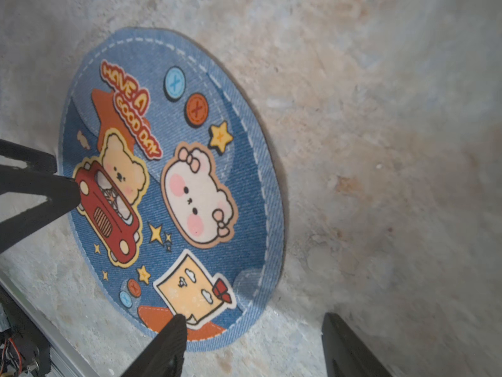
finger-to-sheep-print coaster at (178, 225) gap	6.6cm
